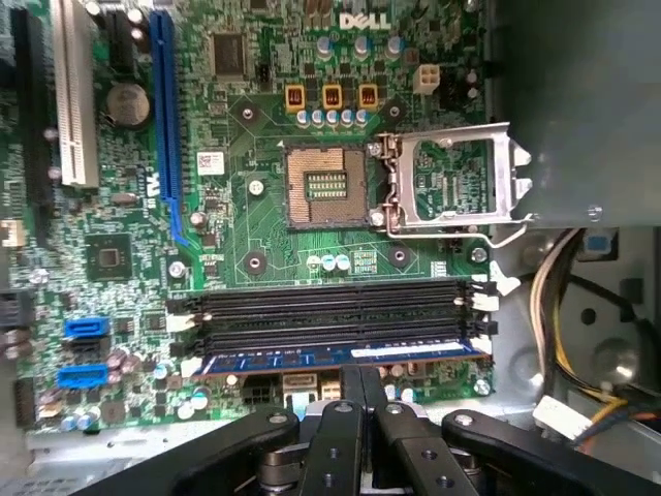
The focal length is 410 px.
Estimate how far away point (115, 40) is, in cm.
19.0
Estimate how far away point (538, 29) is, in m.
0.18
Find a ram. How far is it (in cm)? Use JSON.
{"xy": [311, 360], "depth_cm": 19.5}
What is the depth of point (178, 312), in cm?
18.8
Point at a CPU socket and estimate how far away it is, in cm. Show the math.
Location: (325, 186)
Opposite edges: (323, 148), (328, 227)
Span in the image = √((328 − 323)² + (227 − 148)²) = 79 px
Physical span ≈ 4.0 cm
Depth = focal length × physical span ÷ span in the image = 410 × 4.0 ÷ 79 = 20.8 cm
